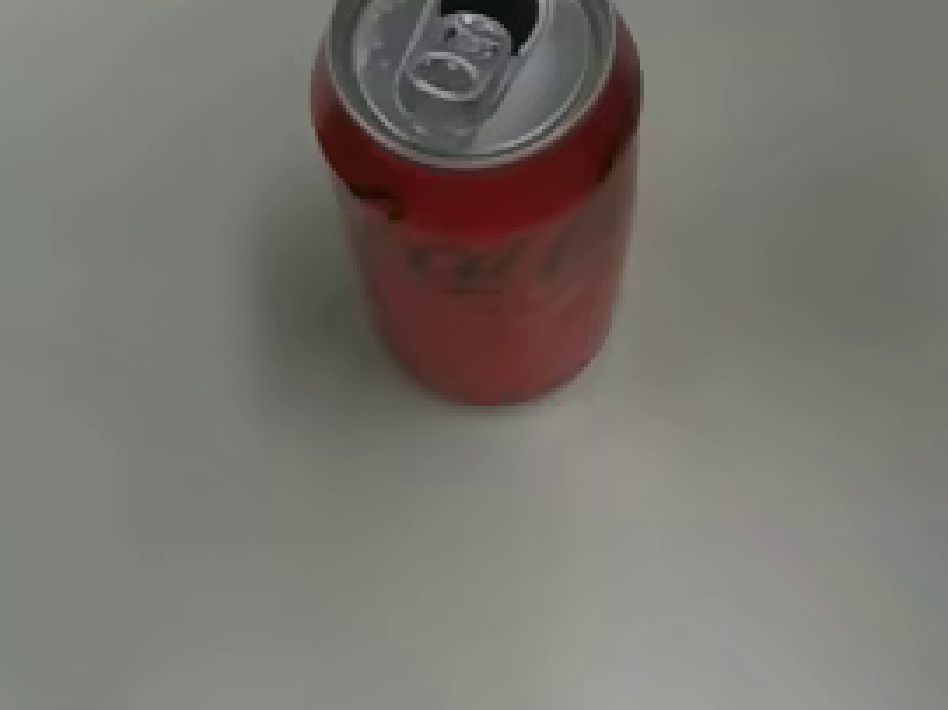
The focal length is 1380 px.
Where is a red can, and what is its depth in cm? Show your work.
Position in the image: (477, 124)
Edges: (330, 160), (634, 160)
Apparent size = 634 - 330 = 304 px
True size ≈ 6.0 cm
Depth = focal length * true size / apparent size = 1380 * 6.0 / 304 = 27.2 cm
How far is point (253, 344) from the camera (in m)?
0.38
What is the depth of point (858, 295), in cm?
36.9
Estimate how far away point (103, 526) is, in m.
0.37
